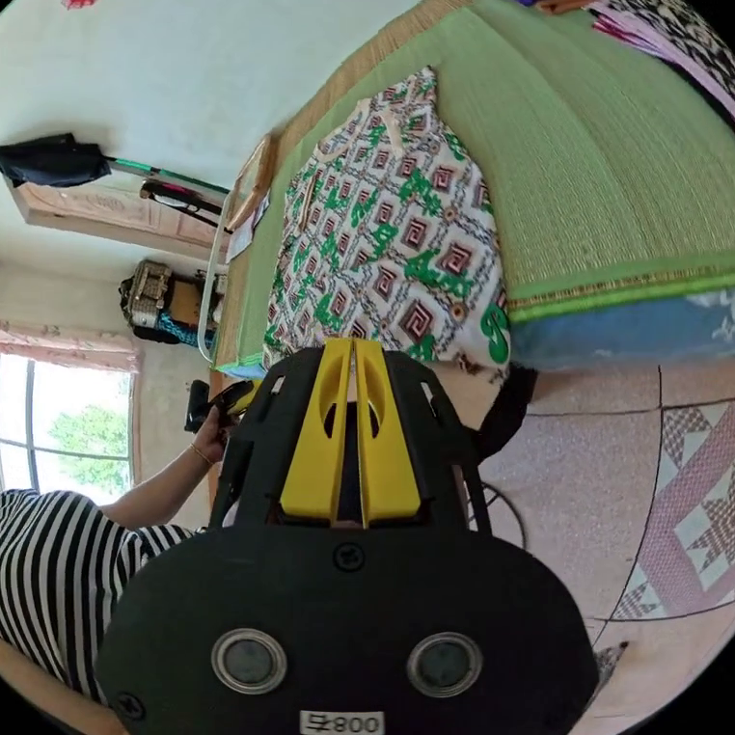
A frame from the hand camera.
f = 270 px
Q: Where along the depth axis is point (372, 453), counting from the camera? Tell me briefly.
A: The camera is 2.9 in from point (372, 453).
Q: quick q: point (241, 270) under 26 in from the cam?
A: no
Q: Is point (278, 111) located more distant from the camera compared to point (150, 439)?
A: no
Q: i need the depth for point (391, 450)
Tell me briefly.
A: Somewhere near 2.9 in.
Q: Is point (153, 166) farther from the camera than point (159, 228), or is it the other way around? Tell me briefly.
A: It would be point (159, 228).
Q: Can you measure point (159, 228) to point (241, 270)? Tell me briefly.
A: I'd say 52.4 in.
